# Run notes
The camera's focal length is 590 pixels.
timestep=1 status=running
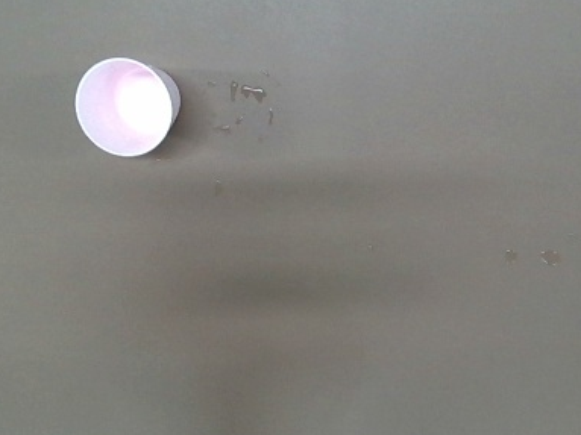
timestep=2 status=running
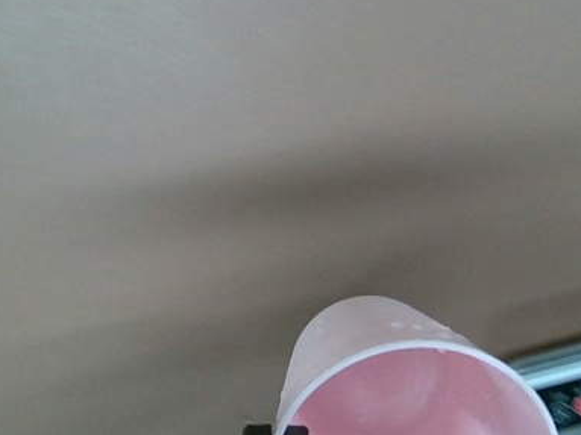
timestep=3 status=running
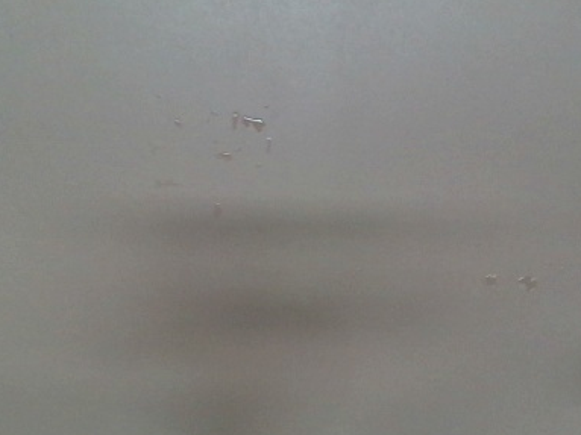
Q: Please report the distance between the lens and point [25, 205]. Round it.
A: Approx. 62cm.
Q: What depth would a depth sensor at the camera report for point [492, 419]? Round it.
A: Approx. 66cm.
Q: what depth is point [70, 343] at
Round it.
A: Approx. 65cm.
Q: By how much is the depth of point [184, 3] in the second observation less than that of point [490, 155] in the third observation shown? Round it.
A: 31cm.
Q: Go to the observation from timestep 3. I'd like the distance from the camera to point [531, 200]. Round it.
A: Approx. 60cm.
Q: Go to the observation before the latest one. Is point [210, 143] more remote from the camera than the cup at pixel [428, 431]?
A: Yes.
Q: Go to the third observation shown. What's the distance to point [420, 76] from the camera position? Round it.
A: Approx. 58cm.
